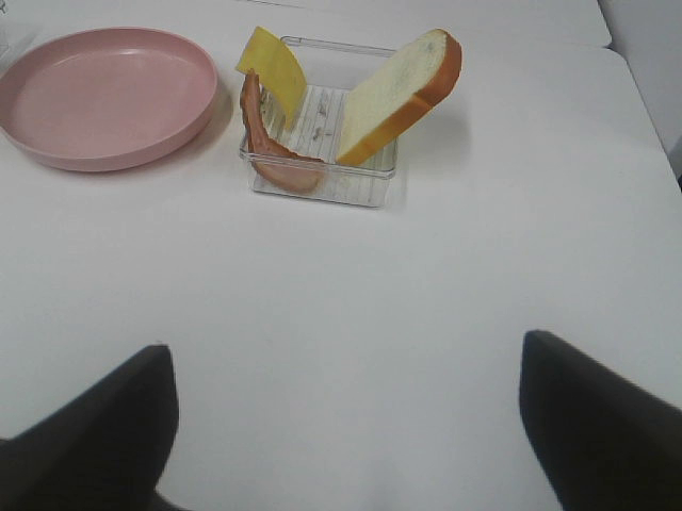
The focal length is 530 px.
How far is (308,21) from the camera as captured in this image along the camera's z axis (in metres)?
0.664

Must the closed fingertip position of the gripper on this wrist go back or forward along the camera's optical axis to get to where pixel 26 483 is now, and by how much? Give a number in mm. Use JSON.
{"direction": "back", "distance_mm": 52}

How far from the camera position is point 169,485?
0.322 meters

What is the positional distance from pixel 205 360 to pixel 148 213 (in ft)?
0.495

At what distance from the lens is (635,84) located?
0.621 metres

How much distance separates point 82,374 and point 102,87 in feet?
1.031

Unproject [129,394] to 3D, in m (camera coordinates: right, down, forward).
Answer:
(-0.038, 0.028, 0.096)

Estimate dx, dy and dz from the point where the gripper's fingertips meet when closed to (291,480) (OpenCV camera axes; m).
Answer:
(-0.031, 0.118, 0.207)

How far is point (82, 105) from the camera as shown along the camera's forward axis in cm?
52.8

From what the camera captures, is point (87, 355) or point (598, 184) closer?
point (87, 355)

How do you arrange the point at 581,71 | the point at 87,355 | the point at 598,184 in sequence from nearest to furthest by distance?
the point at 87,355 < the point at 598,184 < the point at 581,71

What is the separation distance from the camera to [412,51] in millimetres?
476

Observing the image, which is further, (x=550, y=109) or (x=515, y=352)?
(x=550, y=109)

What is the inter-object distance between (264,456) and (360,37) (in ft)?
1.630

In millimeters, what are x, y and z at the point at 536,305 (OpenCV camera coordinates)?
(153, 53, 419)

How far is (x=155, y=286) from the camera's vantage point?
0.409 m

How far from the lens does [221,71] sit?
23.20 inches

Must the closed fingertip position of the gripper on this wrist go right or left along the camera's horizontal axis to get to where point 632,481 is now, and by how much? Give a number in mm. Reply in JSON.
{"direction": "right", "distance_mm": 43}

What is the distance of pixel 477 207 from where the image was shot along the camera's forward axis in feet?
1.584

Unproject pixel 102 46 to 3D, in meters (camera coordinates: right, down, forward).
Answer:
(-0.255, -0.204, 0.575)

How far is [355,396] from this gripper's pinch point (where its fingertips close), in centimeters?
25.5

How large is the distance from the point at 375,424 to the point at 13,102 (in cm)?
44.5

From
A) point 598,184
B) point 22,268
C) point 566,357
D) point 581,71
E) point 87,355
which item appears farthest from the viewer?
point 581,71

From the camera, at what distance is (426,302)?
1.360ft

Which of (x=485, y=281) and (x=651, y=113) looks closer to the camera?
(x=485, y=281)

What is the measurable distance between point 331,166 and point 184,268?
5.81 inches

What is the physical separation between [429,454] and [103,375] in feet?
0.728
